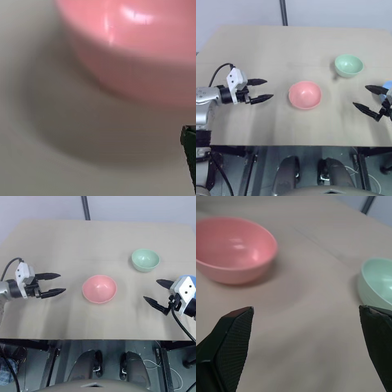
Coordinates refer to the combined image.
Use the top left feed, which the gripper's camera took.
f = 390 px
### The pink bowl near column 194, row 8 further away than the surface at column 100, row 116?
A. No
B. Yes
B.

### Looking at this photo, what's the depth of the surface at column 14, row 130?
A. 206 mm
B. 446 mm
A.

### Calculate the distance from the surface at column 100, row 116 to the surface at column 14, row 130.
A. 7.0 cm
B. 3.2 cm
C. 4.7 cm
C.

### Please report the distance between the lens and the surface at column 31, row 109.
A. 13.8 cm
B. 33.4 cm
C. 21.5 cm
C.

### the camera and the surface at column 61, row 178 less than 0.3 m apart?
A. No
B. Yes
B.

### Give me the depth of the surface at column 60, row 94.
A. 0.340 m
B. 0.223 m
B.

